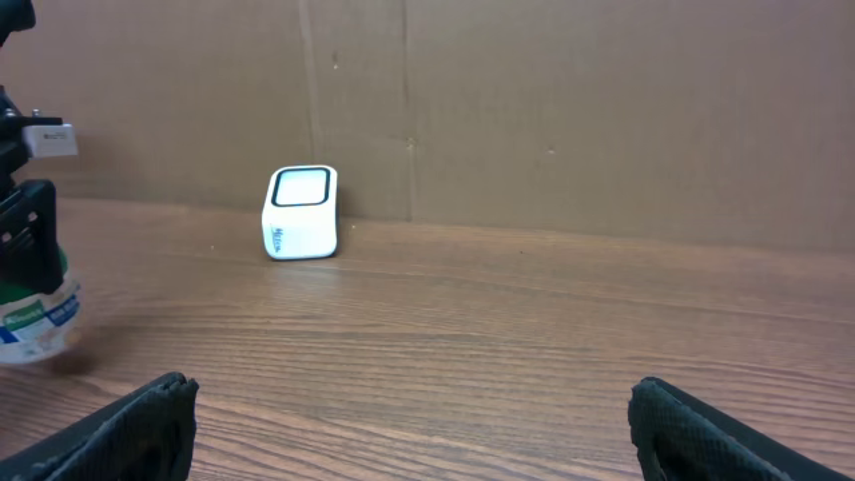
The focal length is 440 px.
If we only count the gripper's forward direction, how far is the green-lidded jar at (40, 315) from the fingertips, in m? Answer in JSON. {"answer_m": 0.185}
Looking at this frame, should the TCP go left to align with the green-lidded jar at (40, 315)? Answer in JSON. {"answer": true}
